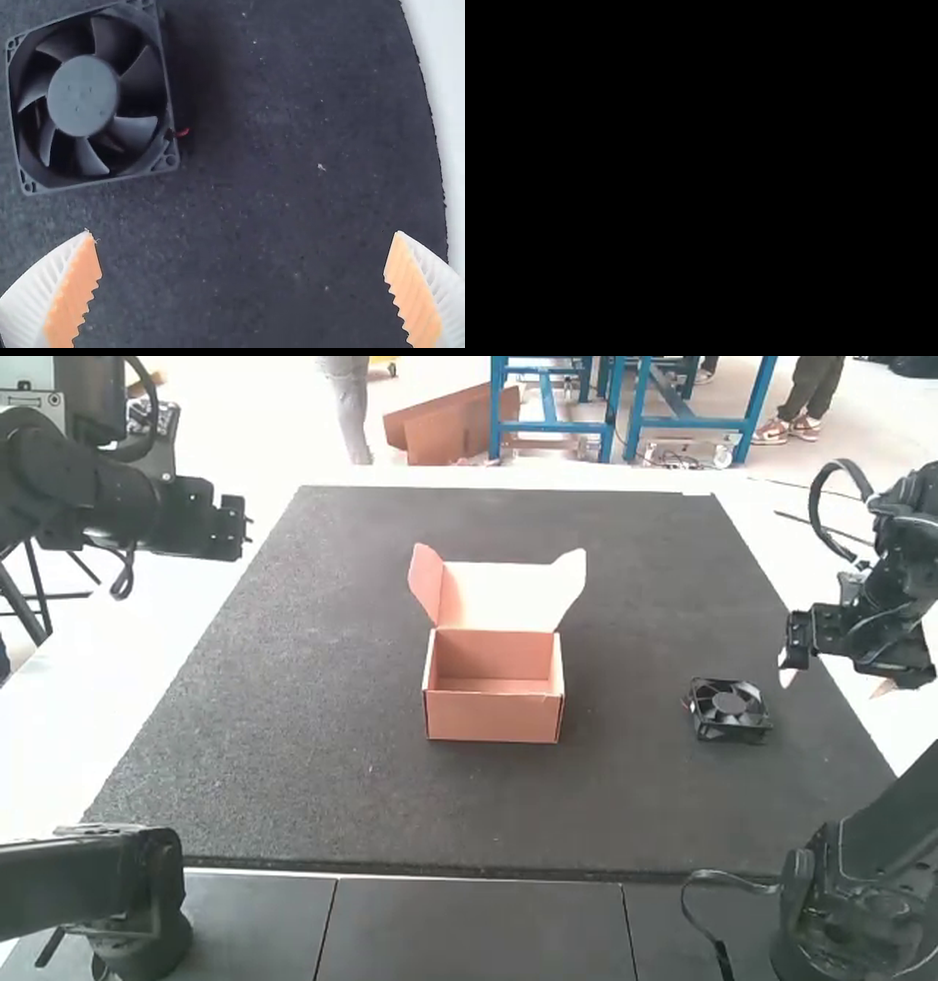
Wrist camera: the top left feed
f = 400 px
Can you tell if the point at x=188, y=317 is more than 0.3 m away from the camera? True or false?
False
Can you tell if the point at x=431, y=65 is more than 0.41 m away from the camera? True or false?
False
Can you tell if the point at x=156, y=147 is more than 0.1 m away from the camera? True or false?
True
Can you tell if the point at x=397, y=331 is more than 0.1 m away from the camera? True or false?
True
